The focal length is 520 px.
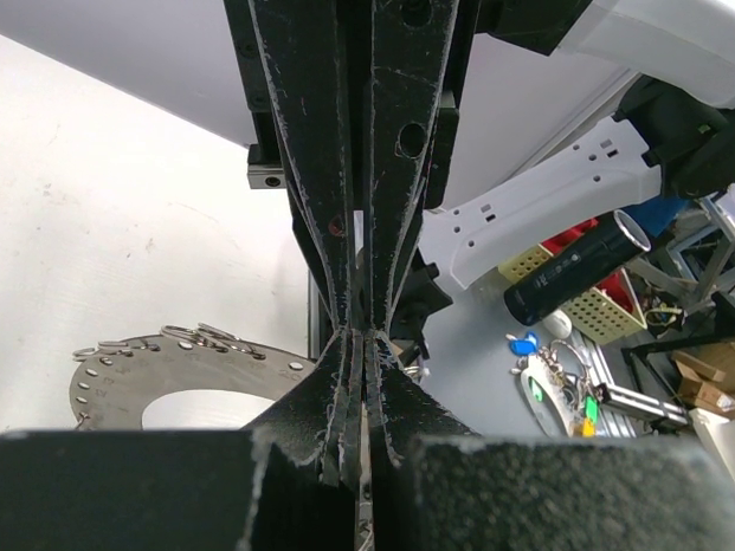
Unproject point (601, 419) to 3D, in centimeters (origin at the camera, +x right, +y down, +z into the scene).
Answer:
(34.7, 21.3, 75.5)

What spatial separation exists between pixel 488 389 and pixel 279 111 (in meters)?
0.562

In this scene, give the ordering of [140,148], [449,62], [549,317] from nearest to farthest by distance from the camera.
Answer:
1. [449,62]
2. [140,148]
3. [549,317]

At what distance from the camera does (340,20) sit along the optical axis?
136 mm

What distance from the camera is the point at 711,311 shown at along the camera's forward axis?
9.682 feet

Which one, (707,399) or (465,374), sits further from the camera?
(707,399)

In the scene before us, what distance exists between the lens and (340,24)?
0.136 m

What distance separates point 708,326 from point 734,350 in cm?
20.7

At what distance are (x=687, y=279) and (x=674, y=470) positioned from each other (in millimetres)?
3832

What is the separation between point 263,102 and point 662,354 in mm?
3605

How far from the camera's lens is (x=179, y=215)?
1.682ft

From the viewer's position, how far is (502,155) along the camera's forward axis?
77.4 centimetres

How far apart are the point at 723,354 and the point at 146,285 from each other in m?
3.452

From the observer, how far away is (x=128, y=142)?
529 mm

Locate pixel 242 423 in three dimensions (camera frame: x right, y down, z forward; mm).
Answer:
(-104, 123, 425)

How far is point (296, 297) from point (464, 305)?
27.6cm

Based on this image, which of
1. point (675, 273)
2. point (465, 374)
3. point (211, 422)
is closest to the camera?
point (211, 422)

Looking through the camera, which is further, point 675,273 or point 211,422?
point 675,273

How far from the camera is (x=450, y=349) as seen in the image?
0.643 metres

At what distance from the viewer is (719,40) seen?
32.4 centimetres

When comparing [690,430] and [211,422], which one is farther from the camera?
[690,430]

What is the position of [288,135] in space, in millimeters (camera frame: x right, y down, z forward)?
(-22, -40, 145)

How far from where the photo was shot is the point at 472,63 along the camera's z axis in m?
0.660
